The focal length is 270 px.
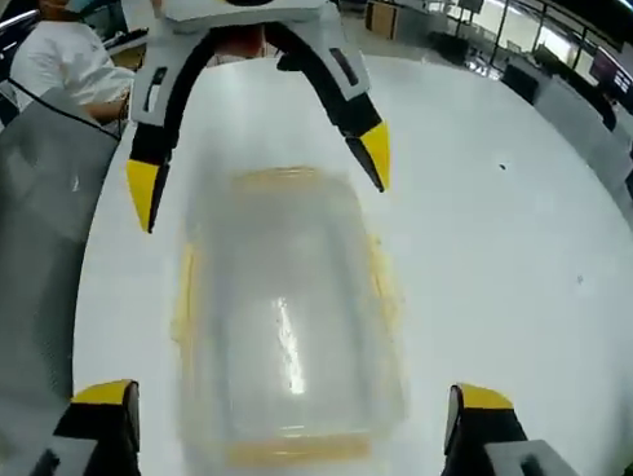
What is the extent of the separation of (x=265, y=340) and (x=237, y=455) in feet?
0.300

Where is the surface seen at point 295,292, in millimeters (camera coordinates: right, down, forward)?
(-17, 44, 215)

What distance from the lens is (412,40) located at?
3.555 metres

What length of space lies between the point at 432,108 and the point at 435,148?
15.3cm

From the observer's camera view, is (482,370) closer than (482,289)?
Yes

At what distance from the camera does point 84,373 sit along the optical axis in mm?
149

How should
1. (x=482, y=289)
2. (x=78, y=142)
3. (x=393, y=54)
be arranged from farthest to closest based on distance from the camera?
(x=393, y=54)
(x=78, y=142)
(x=482, y=289)

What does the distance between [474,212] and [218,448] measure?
34.6cm

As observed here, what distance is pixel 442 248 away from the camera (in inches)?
9.95

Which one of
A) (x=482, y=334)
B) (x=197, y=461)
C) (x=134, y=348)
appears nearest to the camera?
(x=197, y=461)

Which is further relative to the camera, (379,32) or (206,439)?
(379,32)

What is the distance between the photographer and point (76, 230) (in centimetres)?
23.7

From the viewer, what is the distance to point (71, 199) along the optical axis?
0.239m

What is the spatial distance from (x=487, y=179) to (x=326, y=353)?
0.329 m

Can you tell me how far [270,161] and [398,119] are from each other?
23.0 centimetres

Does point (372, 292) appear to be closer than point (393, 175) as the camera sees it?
Yes

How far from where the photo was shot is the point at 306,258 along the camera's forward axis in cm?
23.5

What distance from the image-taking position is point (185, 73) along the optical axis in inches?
4.65

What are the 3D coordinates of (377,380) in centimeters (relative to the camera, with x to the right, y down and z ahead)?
(4.8, 10.4, 17.8)

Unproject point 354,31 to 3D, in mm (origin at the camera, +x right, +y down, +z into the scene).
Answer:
(776, -3640, 3761)

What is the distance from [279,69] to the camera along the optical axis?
0.502 metres

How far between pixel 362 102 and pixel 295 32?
5.7 cm

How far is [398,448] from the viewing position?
147 mm
